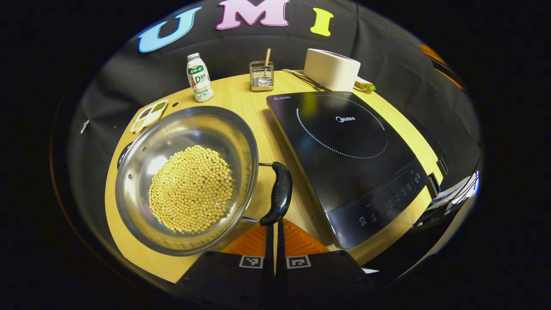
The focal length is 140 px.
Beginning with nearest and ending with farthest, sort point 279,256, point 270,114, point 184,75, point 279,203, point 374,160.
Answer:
point 279,256 → point 279,203 → point 374,160 → point 270,114 → point 184,75

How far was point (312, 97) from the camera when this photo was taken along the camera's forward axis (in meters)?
0.280

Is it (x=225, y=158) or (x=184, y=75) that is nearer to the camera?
(x=225, y=158)

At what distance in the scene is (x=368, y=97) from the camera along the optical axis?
0.405 m

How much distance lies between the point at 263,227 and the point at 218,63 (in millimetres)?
736

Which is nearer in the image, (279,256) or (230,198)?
(279,256)

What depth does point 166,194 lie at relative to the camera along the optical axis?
185 millimetres

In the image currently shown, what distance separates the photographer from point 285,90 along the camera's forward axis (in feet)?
1.326

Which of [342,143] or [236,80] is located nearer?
[342,143]

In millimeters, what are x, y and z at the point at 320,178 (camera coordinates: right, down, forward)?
(59, 32, 172)

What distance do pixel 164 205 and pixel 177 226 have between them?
0.055 metres

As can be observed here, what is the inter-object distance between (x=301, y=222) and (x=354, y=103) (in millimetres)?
313

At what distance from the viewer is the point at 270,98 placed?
27.8cm

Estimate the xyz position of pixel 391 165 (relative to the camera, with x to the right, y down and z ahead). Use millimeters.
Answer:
(200, 16, 174)

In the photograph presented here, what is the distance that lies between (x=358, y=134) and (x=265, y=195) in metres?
0.200

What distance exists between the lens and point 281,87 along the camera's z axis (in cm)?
41.8

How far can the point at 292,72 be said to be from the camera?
50.1cm

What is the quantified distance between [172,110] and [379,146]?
0.600m

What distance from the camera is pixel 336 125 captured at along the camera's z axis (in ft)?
0.741

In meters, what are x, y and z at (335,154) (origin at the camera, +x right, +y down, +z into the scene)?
(0.090, -0.005, 0.192)

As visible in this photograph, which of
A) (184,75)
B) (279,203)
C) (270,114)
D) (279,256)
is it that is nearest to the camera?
(279,256)

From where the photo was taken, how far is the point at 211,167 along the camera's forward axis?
223 mm

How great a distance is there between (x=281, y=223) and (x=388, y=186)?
0.175 metres
